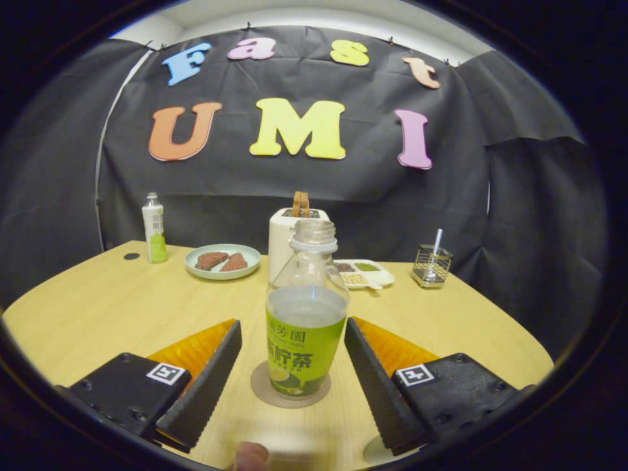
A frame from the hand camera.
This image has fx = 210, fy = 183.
which one closer to camera, the white toaster @ 286,232 or the plate @ 222,261? white toaster
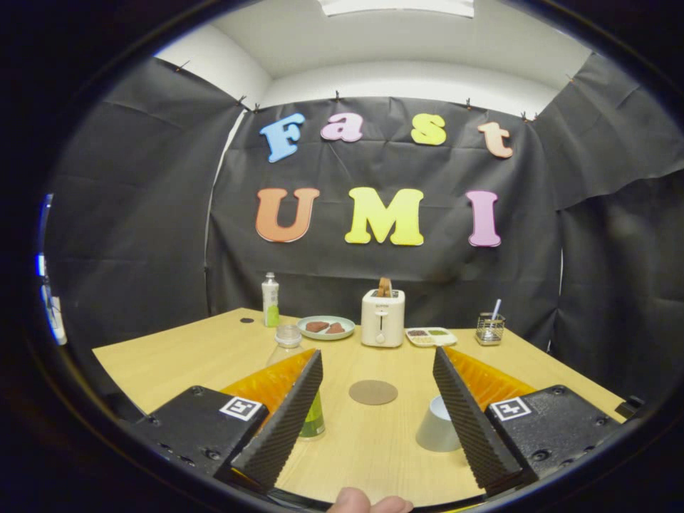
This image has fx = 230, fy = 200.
which one closer to camera, the pale cap @ 288,336 or the white toaster @ 382,318? pale cap
